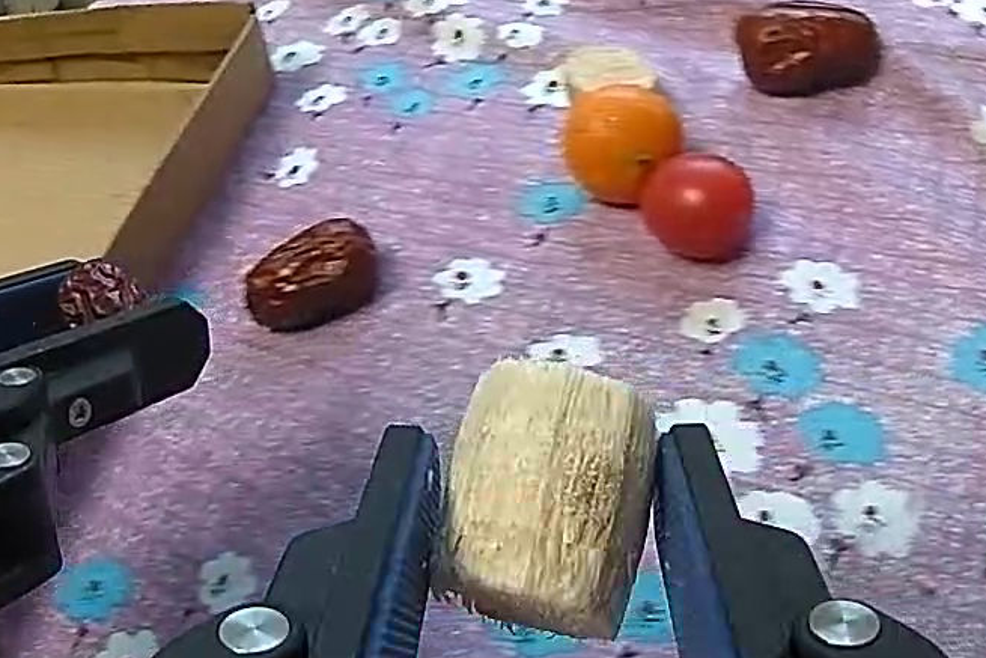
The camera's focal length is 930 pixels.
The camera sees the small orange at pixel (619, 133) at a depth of 0.27 m.
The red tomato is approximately 0.03 m in width.
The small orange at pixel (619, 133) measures 0.03 m across.
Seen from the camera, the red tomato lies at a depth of 0.25 m.
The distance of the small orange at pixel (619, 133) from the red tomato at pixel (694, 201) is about 0.03 m.
